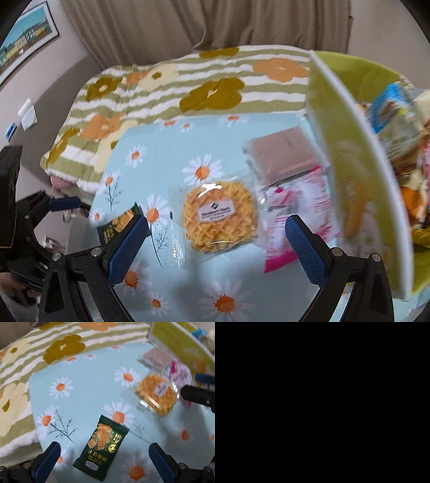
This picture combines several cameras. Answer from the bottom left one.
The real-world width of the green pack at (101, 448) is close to 4.8 centimeters.
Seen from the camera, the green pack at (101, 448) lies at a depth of 15.9 centimeters.
